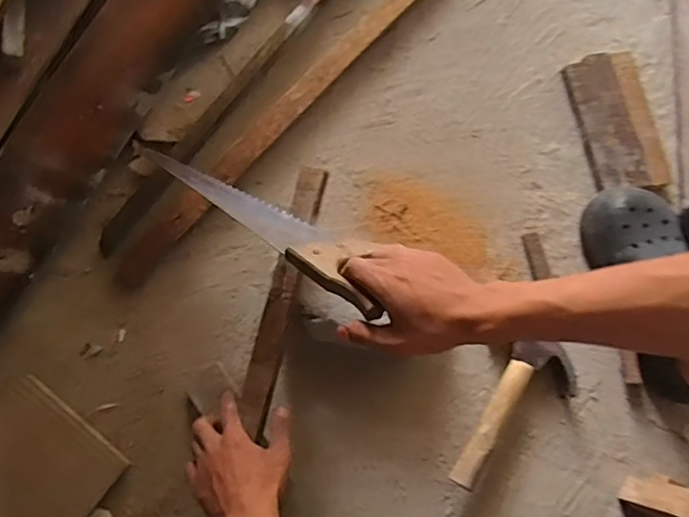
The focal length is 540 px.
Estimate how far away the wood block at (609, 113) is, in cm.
75.6
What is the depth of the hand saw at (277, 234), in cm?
58.9
